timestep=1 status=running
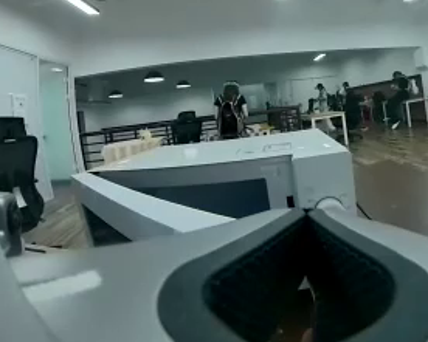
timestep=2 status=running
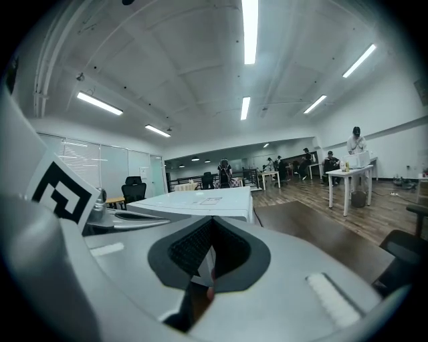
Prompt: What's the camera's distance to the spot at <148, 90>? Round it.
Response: 228 centimeters.

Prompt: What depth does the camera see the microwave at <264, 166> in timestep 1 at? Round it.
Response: 35 centimeters.

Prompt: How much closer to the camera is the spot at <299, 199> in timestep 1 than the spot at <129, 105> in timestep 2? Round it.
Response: 217 centimeters.

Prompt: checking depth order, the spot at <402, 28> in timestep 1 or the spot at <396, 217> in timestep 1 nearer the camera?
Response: The spot at <396, 217> in timestep 1.

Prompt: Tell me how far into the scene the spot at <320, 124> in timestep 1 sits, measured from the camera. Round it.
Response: 517 centimeters.

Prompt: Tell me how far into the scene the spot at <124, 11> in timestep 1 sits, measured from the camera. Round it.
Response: 447 centimeters.

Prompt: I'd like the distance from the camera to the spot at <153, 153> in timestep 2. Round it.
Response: 473 centimeters.

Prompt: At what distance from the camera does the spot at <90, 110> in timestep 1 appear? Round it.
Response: 596 centimeters.

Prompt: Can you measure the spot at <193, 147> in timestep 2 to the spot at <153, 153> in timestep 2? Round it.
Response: 204 centimeters.

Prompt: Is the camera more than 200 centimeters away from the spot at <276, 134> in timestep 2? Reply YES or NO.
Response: YES.

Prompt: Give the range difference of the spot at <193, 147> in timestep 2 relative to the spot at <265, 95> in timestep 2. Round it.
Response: 213 centimeters.

